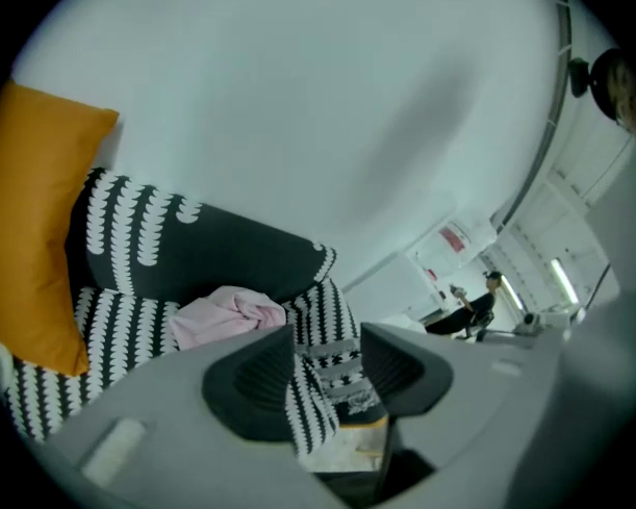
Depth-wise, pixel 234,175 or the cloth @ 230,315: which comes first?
Pixel 234,175.
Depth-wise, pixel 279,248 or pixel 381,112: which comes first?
Pixel 381,112.
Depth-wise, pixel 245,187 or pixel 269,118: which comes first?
Pixel 269,118.
